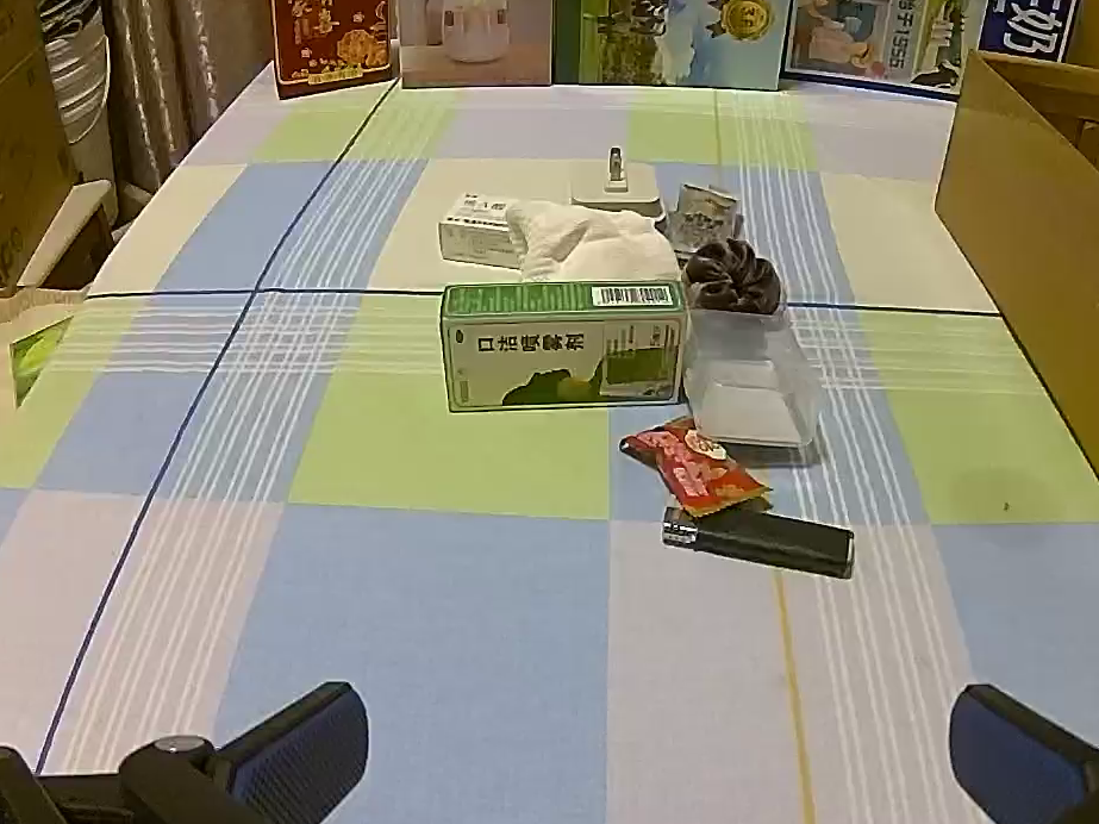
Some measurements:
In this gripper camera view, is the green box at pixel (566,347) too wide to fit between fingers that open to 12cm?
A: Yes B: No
B
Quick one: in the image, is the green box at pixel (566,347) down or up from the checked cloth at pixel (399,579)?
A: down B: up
B
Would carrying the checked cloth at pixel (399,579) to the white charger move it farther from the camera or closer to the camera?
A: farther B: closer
A
